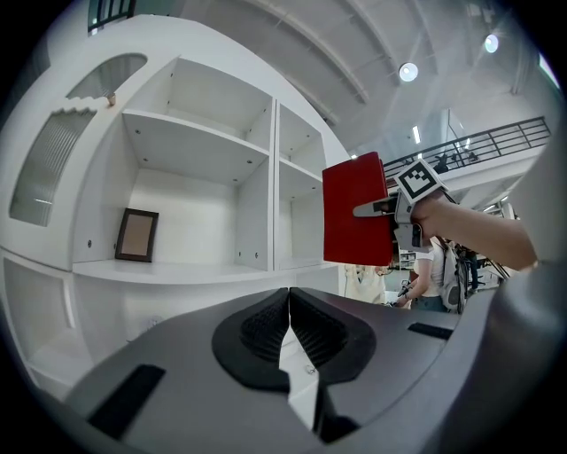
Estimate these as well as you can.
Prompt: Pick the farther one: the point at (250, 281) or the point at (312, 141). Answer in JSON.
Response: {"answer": "point at (312, 141)"}

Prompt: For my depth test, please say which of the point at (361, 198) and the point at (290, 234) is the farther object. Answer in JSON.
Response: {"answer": "point at (290, 234)"}

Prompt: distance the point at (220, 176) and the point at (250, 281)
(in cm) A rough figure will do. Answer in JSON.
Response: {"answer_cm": 41}

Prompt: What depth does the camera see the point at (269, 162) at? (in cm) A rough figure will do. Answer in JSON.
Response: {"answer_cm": 35}

